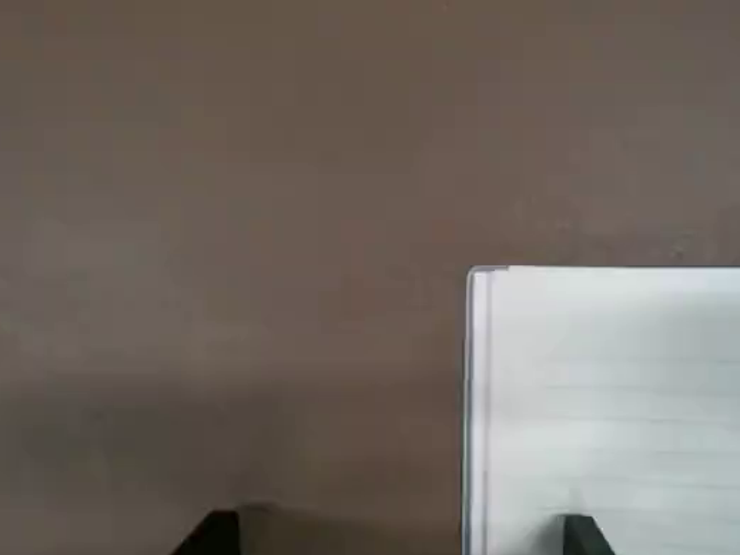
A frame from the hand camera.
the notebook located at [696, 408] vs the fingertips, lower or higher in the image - Higher.
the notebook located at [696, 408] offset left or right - Right: 8 centimetres.
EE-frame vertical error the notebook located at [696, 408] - Up: 3 centimetres.
